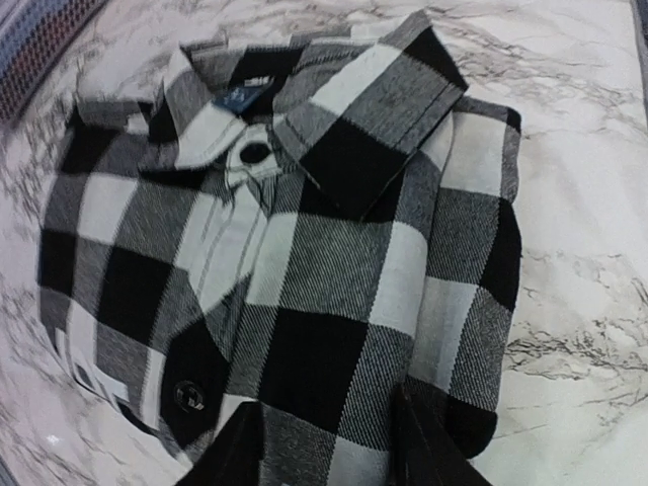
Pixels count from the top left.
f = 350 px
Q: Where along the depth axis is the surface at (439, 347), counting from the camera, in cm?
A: 10.5 centimetres
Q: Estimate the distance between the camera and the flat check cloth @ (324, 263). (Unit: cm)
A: 12.2 centimetres
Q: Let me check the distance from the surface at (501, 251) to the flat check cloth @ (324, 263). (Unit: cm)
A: 6.4 centimetres
